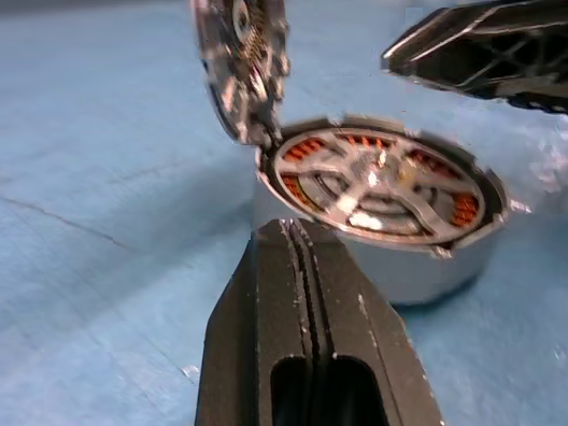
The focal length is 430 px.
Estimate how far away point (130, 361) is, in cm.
12.5
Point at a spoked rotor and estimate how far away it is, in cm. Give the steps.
Position in the image: (380, 181)
Edges: (275, 171), (484, 201)
Size in pixels = √((484 − 275)² + (201 − 171)²) = 211 px
True size ≈ 7.9 cm
Depth = focal length × true size ÷ size in pixels = 430 × 7.9 ÷ 211 = 16.1 cm
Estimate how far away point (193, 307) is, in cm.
14.3
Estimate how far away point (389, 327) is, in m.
0.067
